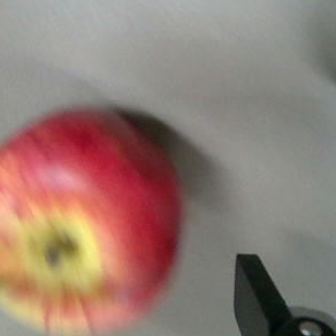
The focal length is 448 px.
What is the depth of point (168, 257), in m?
0.14
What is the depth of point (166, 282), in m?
0.14
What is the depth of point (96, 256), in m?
0.13
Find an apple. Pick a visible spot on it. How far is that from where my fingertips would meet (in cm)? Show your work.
Where the fingertips would meet: at (103, 277), depth ≈ 16.4 cm
Apple: at (73, 223), depth ≈ 13.3 cm
Forward = object depth - fingertip depth = 13.3 - 16.4 = -3.1 cm
Right of the fingertips ≈ -0.7 cm
Down from the fingertips ≈ -2.8 cm
Straight-line distance = √(forward² + right² + down²) = √((-3.1)² + (-0.7)² + (-2.8)²) = 4.2 cm
